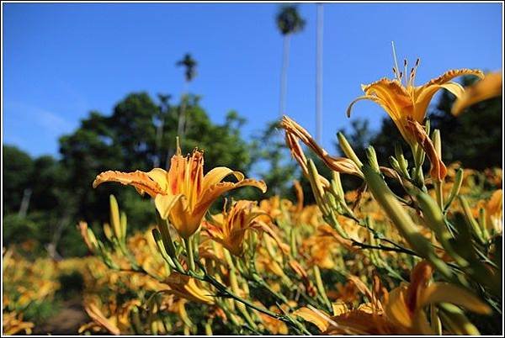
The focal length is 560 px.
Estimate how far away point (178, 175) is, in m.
0.38
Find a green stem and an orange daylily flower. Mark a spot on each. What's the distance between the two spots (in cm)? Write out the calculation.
Green stem: pixel (189, 254), depth ≈ 40.3 cm
Orange daylily flower: pixel (182, 189), depth ≈ 38.1 cm
Gap in the image plane ≈ 4.7 cm
Depth gap = 40.3 - 38.1 = 2.2 cm
Total distance = √(gap in the image plane² + depth gap²) = √(4.7² + 2.2²) = 5.2 cm
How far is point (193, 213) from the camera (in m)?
0.38
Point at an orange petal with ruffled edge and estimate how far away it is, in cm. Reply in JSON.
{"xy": [131, 181], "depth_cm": 36.0}
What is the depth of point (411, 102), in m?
0.37
